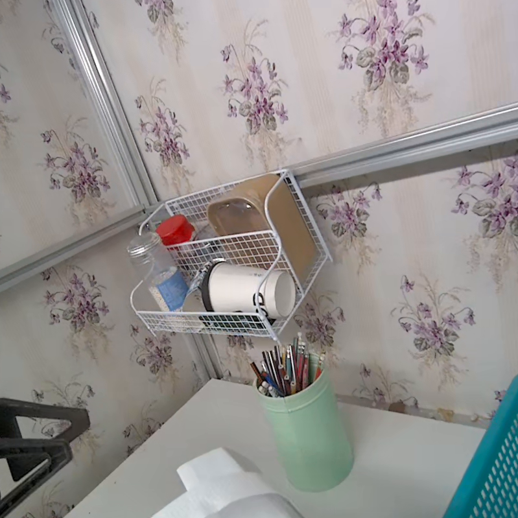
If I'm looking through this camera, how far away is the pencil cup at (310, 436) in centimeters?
About 58.6 centimetres.
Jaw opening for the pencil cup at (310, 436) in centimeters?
About 9.6 centimetres.
